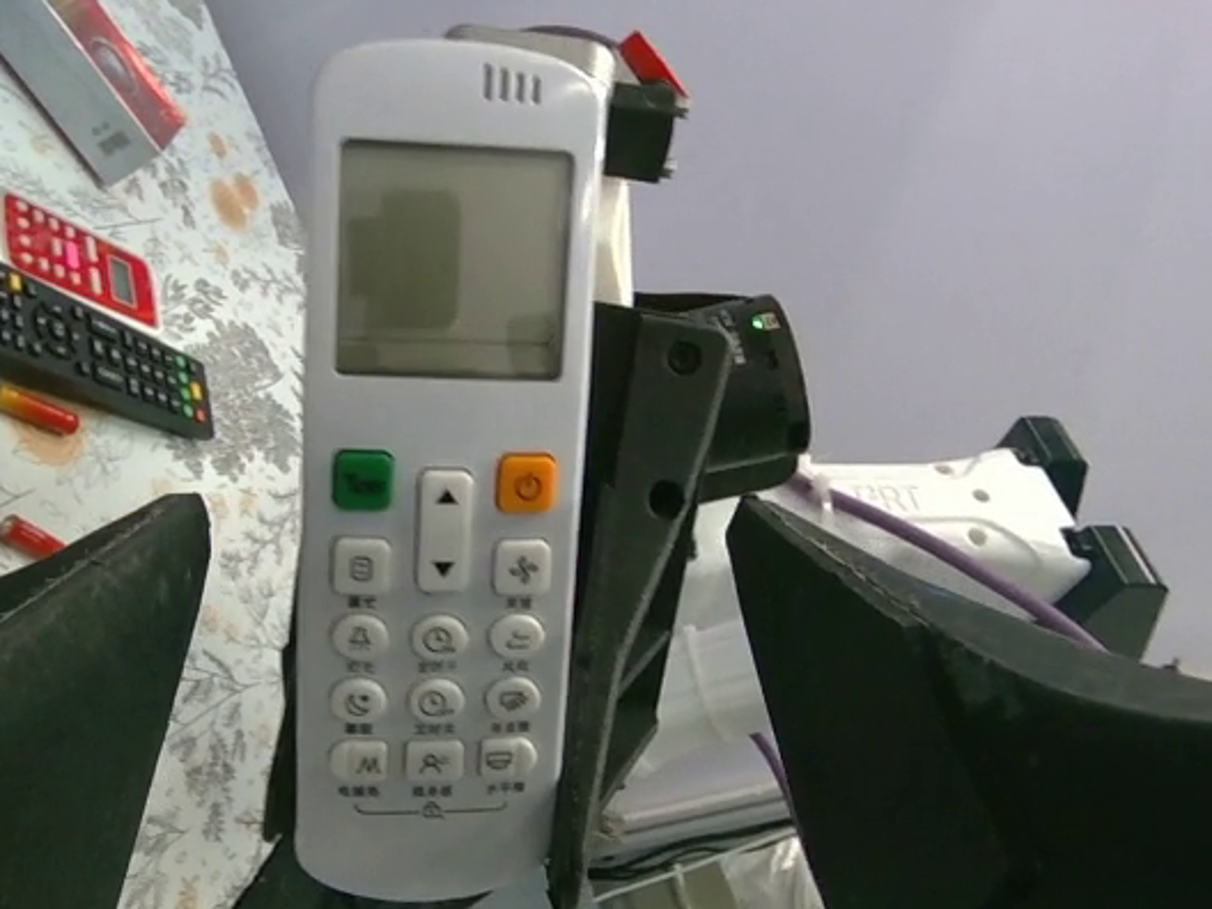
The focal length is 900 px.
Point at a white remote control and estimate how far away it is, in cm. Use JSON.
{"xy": [457, 150], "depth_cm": 15.1}
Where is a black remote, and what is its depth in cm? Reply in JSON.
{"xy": [3, 322], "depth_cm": 37.0}
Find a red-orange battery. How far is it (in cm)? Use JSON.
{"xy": [8, 400], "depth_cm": 38.0}
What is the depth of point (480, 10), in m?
0.732
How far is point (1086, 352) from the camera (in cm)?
68.1
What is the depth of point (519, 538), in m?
0.156
